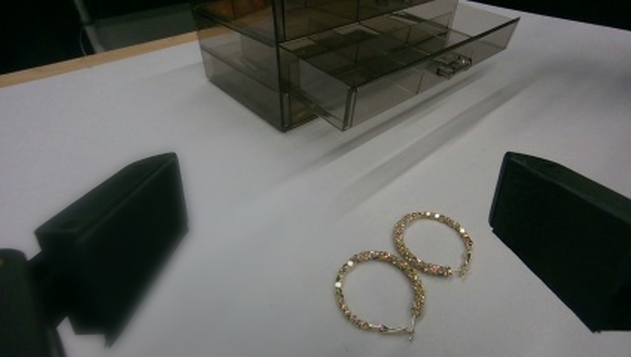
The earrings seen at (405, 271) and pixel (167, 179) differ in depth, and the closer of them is pixel (167, 179).
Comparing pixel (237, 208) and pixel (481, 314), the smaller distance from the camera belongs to pixel (481, 314).
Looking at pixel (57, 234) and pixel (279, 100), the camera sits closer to pixel (57, 234).
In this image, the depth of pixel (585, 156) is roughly 24.8 cm.
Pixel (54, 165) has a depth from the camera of 23.5 cm.
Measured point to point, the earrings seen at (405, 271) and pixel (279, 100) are 15.5 cm apart.
